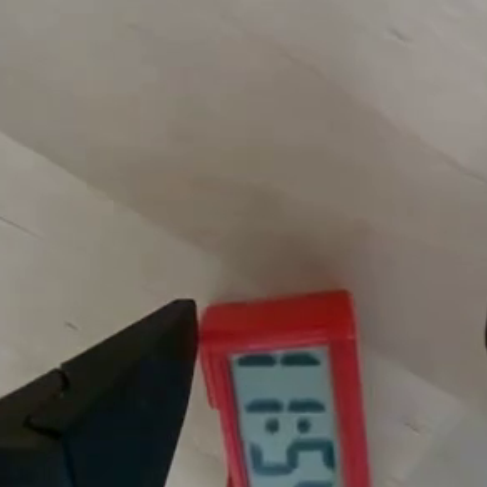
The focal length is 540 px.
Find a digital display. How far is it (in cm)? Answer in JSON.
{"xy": [284, 386], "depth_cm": 11.4}
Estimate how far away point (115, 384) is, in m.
0.070
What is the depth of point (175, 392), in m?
0.092
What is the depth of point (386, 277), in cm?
12.6
